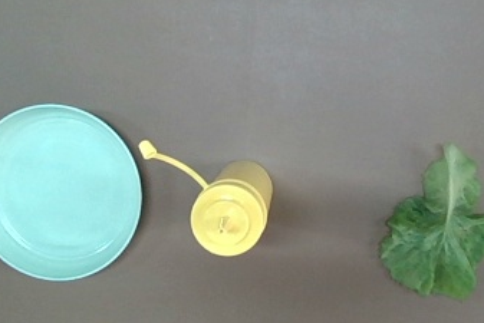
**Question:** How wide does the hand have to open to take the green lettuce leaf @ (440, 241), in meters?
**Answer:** 0.108

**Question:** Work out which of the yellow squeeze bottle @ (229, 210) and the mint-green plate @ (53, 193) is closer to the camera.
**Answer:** yellow squeeze bottle

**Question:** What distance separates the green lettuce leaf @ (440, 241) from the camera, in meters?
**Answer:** 0.604

